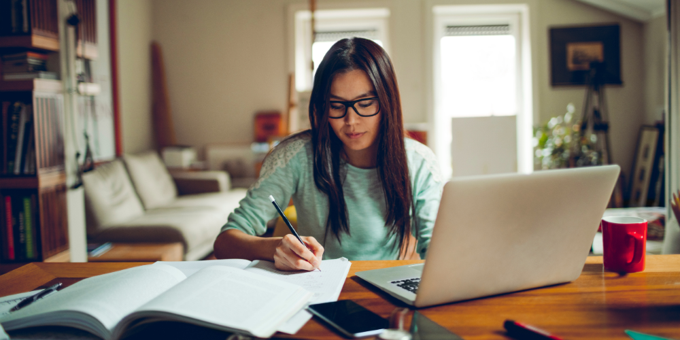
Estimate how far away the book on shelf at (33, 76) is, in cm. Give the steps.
Opposite edges: (3, 76), (57, 75)
Real size across the view ≈ 30.1 cm
Apparent size = √((57 - 3)² + (76 - 75)²) = 54 px
Focal length ≈ 430 px
Distance from the camera = focal length · real size / apparent size = 430 · 30.1 / 54 = 239.7 cm
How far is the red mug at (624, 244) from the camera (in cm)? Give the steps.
Opposite edges: (624, 216), (624, 272)
Real size across the view ≈ 11.6 cm
Apparent size = 272 - 216 = 56 px
Distance from the camera = focal length · real size / apparent size = 430 · 11.6 / 56 = 89.1 cm
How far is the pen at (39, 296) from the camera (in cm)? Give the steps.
Opposite edges: (9, 310), (62, 283)
Real size across the view ≈ 10.7 cm
Apparent size = √((62 - 9)² + (310 - 283)²) = 59 px
Distance from the camera = focal length · real size / apparent size = 430 · 10.7 / 59 = 78.0 cm
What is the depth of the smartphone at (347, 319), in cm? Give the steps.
Opposite edges: (307, 308), (388, 327)
Real size across the view ≈ 12.8 cm
Apparent size = √((388 - 307)² + (327 - 308)²) = 83 px
Distance from the camera = focal length · real size / apparent size = 430 · 12.8 / 83 = 66.3 cm
